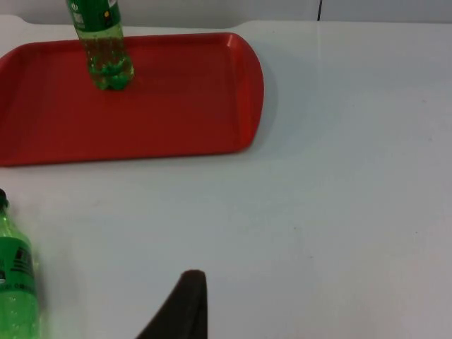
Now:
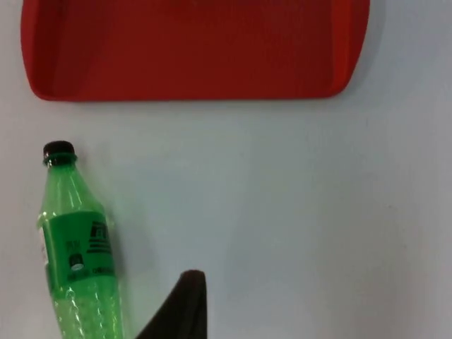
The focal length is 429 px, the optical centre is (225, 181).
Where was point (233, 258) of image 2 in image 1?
[158, 282]
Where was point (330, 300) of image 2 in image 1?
[251, 310]
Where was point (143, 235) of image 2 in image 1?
[68, 270]
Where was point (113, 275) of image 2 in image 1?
[34, 296]
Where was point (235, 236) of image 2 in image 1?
[160, 263]
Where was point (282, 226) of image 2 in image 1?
[204, 251]
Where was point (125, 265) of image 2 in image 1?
[48, 300]
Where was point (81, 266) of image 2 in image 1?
[3, 281]
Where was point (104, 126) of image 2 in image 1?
[37, 181]
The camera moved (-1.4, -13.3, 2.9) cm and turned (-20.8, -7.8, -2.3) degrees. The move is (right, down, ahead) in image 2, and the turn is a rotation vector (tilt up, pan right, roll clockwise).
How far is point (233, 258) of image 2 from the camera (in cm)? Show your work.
Match in image 1: (158, 282)
Lens distortion: small
With the camera's turn undone = (158, 282) rotated by (20.8, 7.8, 2.3) degrees = (217, 122)
Disparity in y = 122 - 258 = -136 px
Pixels from centre = 122 - 181 = -59 px
Depth = (focal length · move down - pixels from centre · move ahead) / disparity = (429 · (-13.3) - (-59) · 2.9) / (-136) = (-5705.7 - (-171.1)) / (-136) = -5534.6 / (-136) = 40.7 cm
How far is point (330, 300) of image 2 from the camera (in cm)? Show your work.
Match in image 1: (251, 310)
Lens distortion: small
With the camera's turn undone = (251, 310) rotated by (20.8, 7.8, 2.3) degrees = (307, 153)
Disparity in y = 153 - 300 = -147 px
Pixels from centre = 153 - 181 = -28 px
Depth = (focal length · move down - pixels from centre · move ahead) / disparity = (429 · (-13.3) - (-28) · 2.9) / (-147) = (-5705.7 - (-81.2)) / (-147) = -5624.5 / (-147) = 38.3 cm
